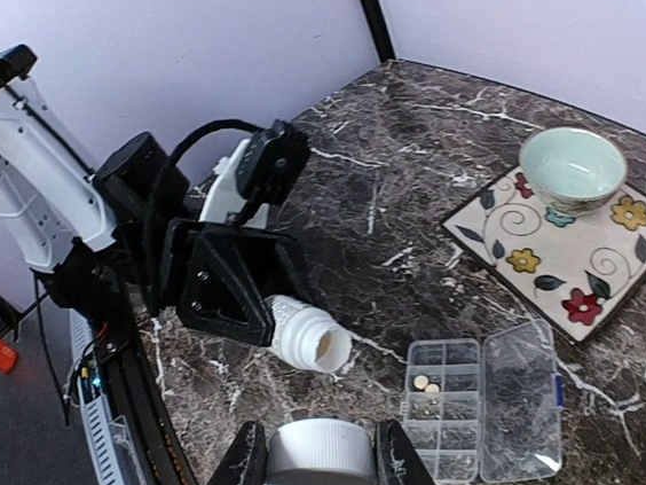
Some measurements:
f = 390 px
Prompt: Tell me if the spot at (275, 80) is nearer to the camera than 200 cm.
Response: yes

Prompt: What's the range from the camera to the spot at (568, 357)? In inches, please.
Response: 11.5 in

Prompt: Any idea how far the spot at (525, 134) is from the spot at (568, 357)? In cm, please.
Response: 33.6 cm

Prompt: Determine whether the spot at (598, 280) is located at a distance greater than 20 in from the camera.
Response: no

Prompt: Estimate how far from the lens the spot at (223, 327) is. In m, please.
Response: 0.223 m

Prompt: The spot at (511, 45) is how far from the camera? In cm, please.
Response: 55.9 cm

